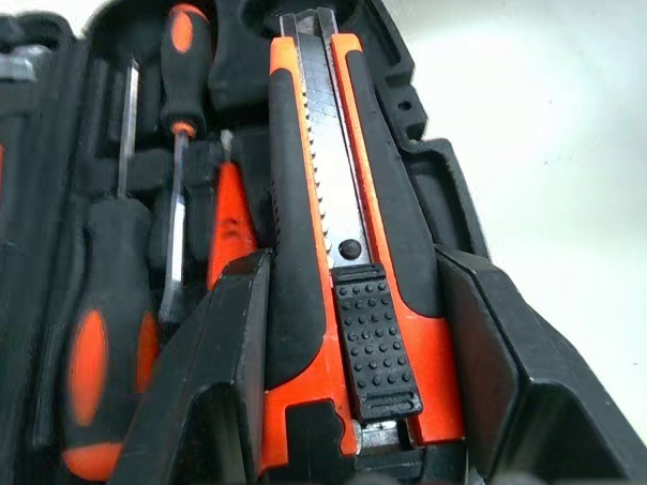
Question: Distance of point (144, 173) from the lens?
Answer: Estimated at 163 millimeters.

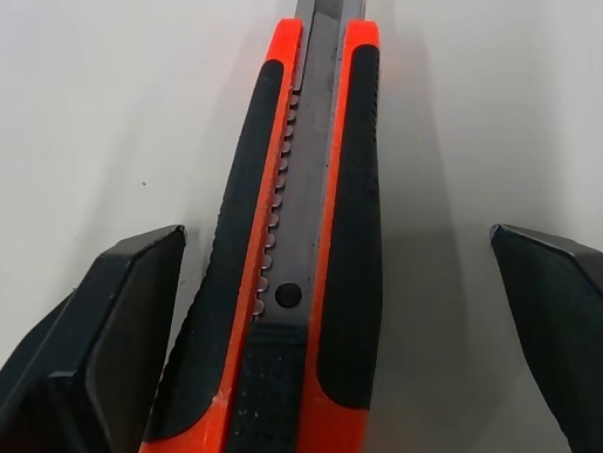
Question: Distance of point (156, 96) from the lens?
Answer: Estimated at 133 millimeters.

